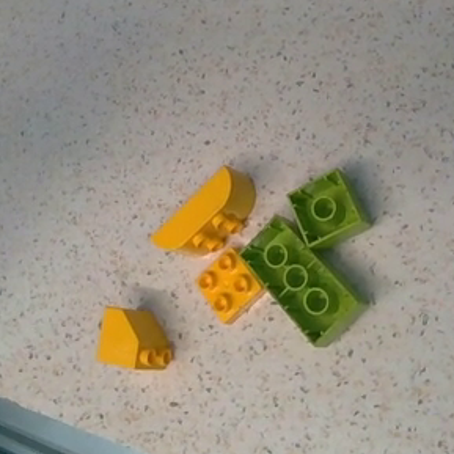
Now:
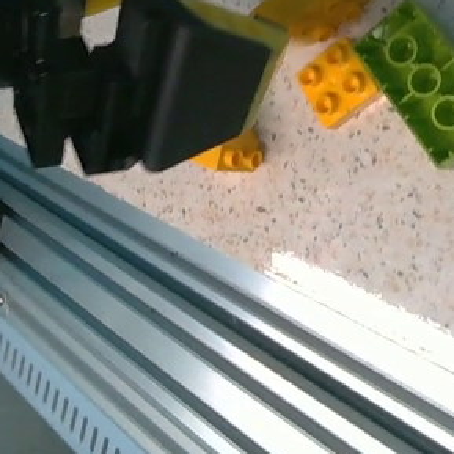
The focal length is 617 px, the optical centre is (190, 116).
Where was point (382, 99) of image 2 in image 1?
[265, 295]
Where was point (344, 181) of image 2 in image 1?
[243, 368]
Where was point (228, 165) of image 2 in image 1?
[144, 364]
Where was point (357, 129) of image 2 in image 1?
[248, 322]
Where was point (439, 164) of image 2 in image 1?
[314, 343]
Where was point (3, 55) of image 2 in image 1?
moved
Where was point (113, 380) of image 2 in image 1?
out of view
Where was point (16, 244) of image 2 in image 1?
out of view
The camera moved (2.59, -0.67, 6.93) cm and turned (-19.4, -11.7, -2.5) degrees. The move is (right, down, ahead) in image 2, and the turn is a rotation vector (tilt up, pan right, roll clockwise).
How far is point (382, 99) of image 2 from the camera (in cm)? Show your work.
Same point in image 1: (265, 295)
Lens distortion: small
Corrected for the turn = (265, 295) rotated by (19.4, 11.7, 2.5) degrees = (390, 90)
Parallax in y = 90 - 99 = -9 px, too small to triangulate
Depth by eye ≈ 27.5 cm
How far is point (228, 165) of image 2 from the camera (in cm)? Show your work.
Same point in image 1: (144, 364)
Lens distortion: small
Corrected for the turn = (144, 364) rotated by (19.4, 11.7, 2.5) degrees = (265, 144)
Parallax in x = 265 - 228 = 37 px
Pixels from centre = 265 - 190 = 75 px
Depth = (focal length × move right - pixels from centre × move ahead) / parallax = (617 × 2.59 - 75 × 6.93) / 37 = (1598.03 - 519.75) / 37 = 1078.28 / 37 = 29.1 cm
